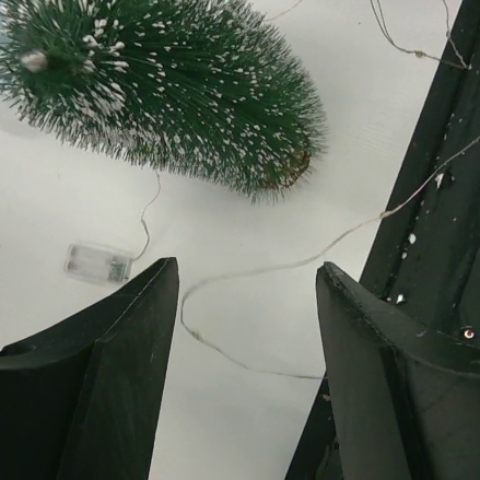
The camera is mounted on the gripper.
**How much farther forward along the approach axis is the tree than the fingertips? No need to be exact. Write numbers in words.**
Four centimetres

**Is the gripper currently to the right of the tree, so that it must move left? Write 1 for yes and 0 for no.**
1

